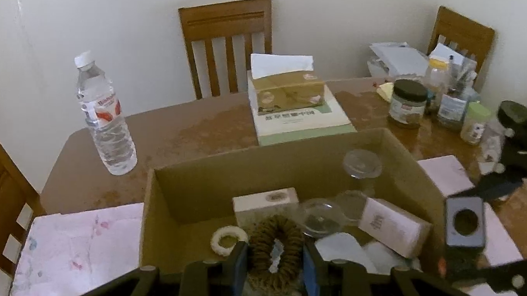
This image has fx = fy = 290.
### Is the breadth of the cardboard box at 289,90 smaller than 3 cm?
no

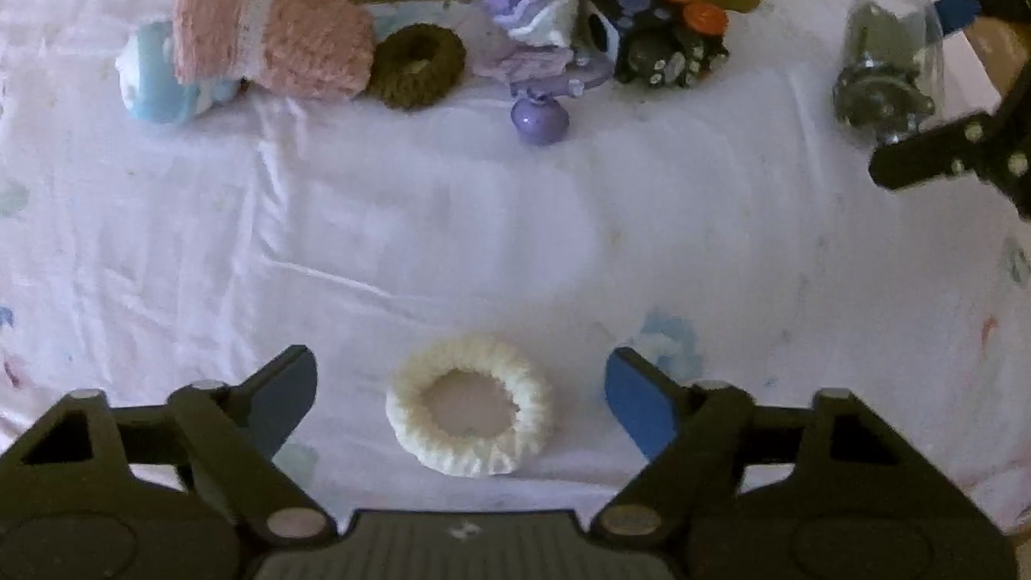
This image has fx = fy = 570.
### Is the breadth of the white knitted scrunchie at 455,456 smaller than 8 cm?
yes

